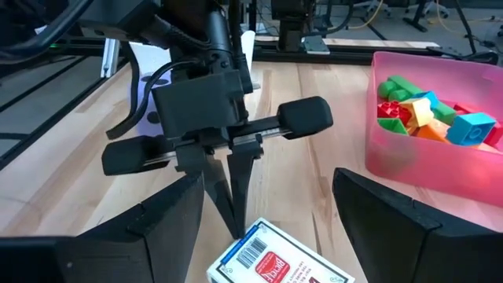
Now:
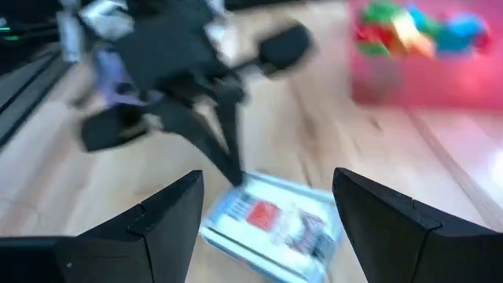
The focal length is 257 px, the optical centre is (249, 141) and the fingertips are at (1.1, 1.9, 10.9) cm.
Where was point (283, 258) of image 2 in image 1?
out of view
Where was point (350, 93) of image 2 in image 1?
[365, 161]
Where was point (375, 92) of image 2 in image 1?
[388, 165]
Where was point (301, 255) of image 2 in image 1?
out of view
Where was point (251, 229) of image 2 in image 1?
[259, 278]
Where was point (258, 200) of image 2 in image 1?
[268, 249]
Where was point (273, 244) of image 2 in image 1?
out of view
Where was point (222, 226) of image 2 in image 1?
[231, 271]
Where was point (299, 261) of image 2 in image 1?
out of view
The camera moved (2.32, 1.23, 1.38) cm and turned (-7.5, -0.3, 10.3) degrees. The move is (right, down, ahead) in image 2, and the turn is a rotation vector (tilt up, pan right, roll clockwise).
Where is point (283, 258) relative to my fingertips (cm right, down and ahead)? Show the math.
Match in image 1: out of view, so can't triangulate
Depth ~ 17.6 cm
Right of the camera = (x - centre x) * depth / focal length = (283 - 249) * 17.6 / 257 = 2.3 cm
Down from the camera = (y - centre y) * depth / focal length = (258 - 141) * 17.6 / 257 = 8.0 cm
Offset = (right, down, depth) - fingertips = (2.3, 8.0, 17.6) - (1.1, 1.9, 10.9) = (1.2, 6.1, 6.7) cm
Would the fingertips close on that exact spot? no
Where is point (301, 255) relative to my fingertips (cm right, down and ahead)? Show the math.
Match in image 1: out of view, so can't triangulate
Depth ~ 17.5 cm
Right of the camera = (x - centre x) * depth / focal length = (301 - 249) * 17.5 / 257 = 3.5 cm
Down from the camera = (y - centre y) * depth / focal length = (255 - 141) * 17.5 / 257 = 7.8 cm
Offset = (right, down, depth) - fingertips = (3.5, 7.8, 17.5) - (1.1, 1.9, 10.9) = (2.4, 5.9, 6.6) cm
Would the fingertips close on that exact spot? no
